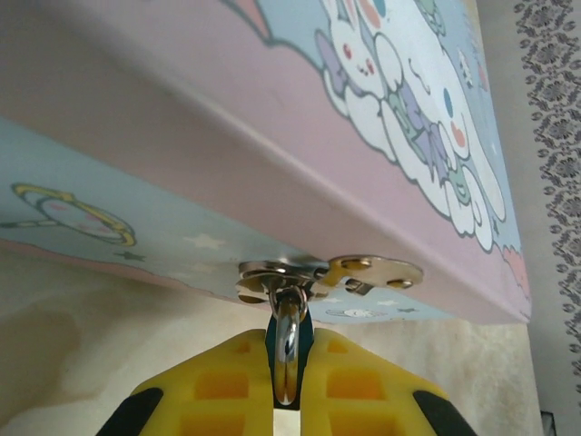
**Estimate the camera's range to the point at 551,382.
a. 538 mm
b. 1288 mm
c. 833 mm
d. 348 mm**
a.

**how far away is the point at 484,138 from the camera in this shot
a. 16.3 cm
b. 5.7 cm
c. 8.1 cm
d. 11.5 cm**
d.

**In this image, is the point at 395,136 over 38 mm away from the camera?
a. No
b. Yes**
b.

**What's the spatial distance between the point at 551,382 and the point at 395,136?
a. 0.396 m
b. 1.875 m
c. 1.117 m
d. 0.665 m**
d.

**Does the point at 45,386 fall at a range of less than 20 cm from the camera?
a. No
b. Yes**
b.

